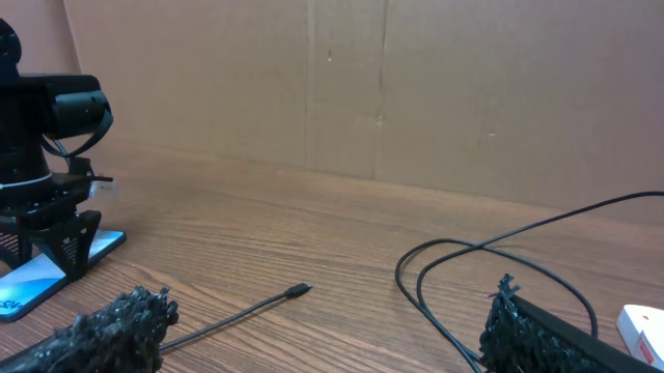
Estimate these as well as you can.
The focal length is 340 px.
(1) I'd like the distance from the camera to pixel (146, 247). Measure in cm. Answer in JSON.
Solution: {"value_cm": 45.0}
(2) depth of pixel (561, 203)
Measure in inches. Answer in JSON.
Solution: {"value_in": 21.6}
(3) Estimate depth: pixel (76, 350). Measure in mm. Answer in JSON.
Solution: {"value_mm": 62}
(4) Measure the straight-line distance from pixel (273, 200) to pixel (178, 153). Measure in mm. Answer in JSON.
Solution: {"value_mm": 366}
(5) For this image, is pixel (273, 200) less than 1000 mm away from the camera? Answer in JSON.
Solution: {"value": true}
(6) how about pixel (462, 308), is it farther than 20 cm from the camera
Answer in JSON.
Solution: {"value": true}
